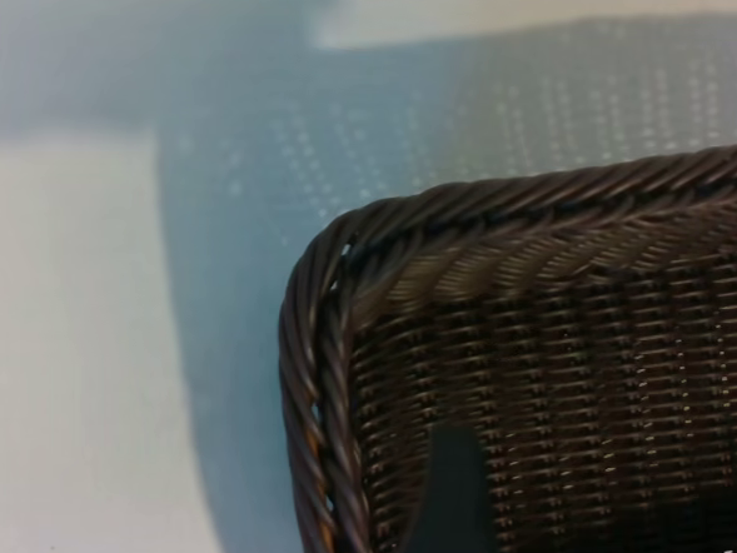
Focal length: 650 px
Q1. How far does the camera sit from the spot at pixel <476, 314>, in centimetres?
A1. 25.9 centimetres

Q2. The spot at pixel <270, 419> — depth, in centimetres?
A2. 25.9 centimetres

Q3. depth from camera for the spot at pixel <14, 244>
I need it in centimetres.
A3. 23.1 centimetres

